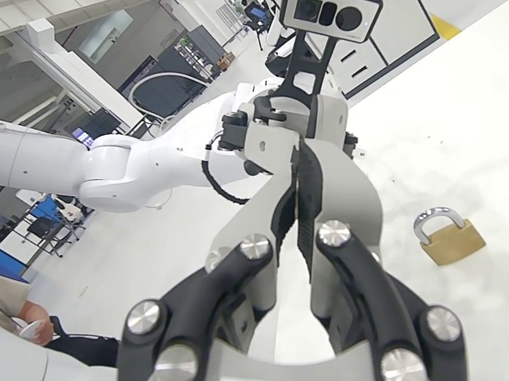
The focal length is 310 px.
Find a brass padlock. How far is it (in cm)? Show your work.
Location: (454, 243)
Edge pixels: (423, 250), (467, 219)
Span in the image = √((467 - 423)² + (250 - 219)²) = 54 px
Real span ≈ 4.4 cm
Depth = focal length · real span / span in the image = 310 · 4.4 / 54 = 25.3 cm
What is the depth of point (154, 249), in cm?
301.1
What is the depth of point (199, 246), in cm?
236.2
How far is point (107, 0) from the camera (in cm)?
528.5
